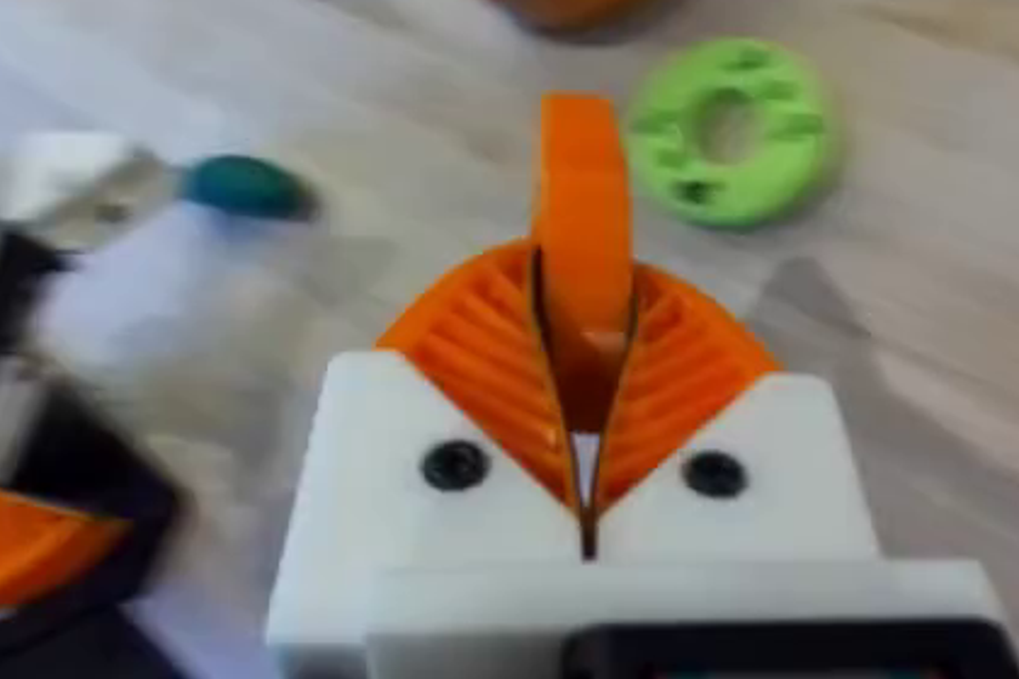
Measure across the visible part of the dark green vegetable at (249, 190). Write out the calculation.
Actual size ~ 3.5 cm
Edge pixels: (246, 217), (255, 157)
Size in pixels = sqrt((255 - 246)**2 + (217 - 157)**2) = 61 px
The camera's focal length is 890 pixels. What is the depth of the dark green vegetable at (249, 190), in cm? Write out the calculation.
Distance from the camera = focal length * actual size / size in pixels = 890 * 3.5 / 61 = 51.1 cm
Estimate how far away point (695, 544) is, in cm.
11.6
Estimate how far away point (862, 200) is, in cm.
39.7
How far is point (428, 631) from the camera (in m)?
0.09
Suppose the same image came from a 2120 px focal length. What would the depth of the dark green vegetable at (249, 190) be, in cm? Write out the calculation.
Distance from the camera = focal length * actual size / size in pixels = 2120 * 3.5 / 61 = 121.6 cm
